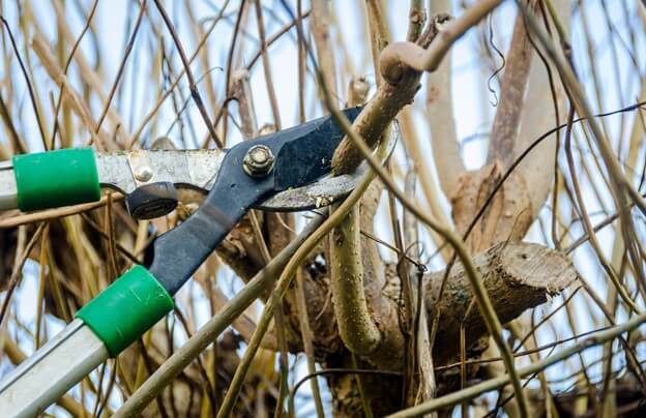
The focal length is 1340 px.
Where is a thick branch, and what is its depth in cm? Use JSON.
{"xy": [511, 96], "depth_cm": 111.9}
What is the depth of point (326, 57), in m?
1.024
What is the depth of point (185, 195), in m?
0.811
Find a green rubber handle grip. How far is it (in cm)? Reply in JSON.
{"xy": [126, 309], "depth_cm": 72.3}
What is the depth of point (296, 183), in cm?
79.8
